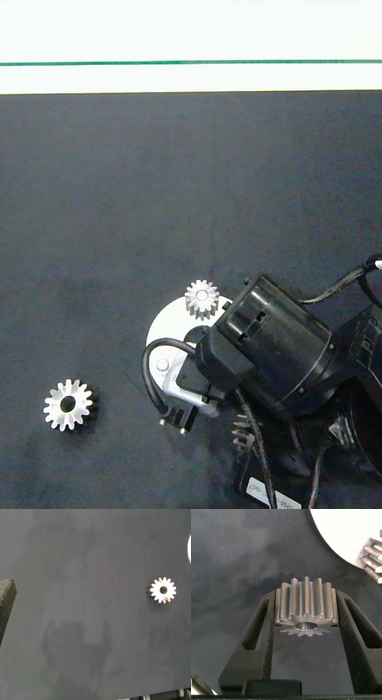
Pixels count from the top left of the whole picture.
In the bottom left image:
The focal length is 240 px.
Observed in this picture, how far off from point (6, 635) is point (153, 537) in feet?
1.168

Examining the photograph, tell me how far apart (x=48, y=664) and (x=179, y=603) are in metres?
0.292

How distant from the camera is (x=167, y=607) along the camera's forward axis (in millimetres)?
494

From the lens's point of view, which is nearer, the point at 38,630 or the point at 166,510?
the point at 38,630

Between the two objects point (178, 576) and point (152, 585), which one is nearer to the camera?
point (152, 585)

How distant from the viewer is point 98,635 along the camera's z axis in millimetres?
479

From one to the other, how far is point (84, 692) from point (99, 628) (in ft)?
0.419

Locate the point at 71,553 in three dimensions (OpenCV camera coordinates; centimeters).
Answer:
(-4.8, -10.3, 47.9)

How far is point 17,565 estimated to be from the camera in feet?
1.530

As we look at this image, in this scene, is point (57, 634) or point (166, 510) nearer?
point (57, 634)

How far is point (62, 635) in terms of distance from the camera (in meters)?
0.471

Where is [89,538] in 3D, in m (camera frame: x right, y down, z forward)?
(-0.013, -0.136, 0.484)

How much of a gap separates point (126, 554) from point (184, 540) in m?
0.130

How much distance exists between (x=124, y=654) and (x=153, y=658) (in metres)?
0.059

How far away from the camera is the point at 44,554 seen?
0.473 m

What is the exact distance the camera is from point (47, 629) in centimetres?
46.9

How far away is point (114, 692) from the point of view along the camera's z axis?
477mm

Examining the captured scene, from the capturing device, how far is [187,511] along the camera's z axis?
1.663 feet

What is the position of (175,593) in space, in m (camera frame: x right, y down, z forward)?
(0.164, -0.022, 0.496)

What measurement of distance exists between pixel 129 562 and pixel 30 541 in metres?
0.205

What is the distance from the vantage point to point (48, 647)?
468 mm
